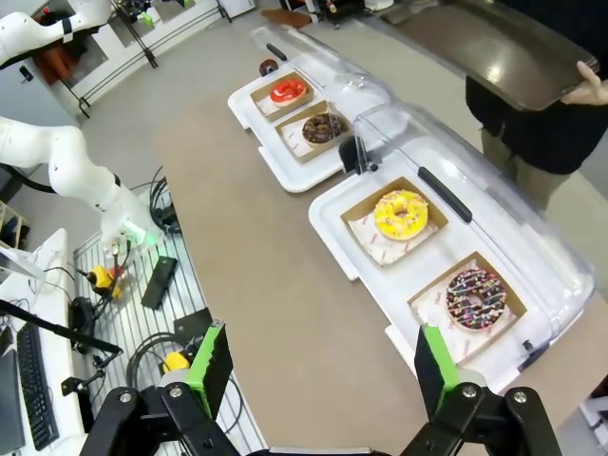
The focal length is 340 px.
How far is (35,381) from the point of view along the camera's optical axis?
74.7 centimetres

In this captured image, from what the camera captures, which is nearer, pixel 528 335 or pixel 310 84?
pixel 528 335

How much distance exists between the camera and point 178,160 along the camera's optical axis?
35.04 inches

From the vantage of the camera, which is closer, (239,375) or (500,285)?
(500,285)

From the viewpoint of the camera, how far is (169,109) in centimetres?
264.6

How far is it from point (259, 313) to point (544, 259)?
0.460m

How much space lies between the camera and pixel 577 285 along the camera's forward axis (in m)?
0.307

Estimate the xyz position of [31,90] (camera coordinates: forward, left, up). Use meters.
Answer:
(2.498, 2.788, 1.474)

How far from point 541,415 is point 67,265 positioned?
1.281m

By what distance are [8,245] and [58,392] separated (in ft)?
8.627

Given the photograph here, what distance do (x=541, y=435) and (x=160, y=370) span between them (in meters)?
0.834

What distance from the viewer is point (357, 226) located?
60.6cm

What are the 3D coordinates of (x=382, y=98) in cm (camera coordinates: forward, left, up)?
(56.0, -13.5, 23.8)

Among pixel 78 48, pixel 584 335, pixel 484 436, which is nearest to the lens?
pixel 484 436

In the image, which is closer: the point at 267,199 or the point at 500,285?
the point at 500,285

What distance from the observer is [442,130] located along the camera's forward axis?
49.1cm

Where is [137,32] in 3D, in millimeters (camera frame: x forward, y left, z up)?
(3105, 1891, 2283)

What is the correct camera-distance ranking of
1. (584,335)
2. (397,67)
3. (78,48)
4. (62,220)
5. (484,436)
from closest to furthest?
(484,436)
(584,335)
(397,67)
(62,220)
(78,48)

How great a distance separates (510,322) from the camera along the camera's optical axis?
0.447 metres

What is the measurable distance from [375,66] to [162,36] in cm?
264.2

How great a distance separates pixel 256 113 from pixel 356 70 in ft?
1.093

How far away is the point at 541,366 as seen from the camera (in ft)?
1.348

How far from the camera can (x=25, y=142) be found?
23.05 inches
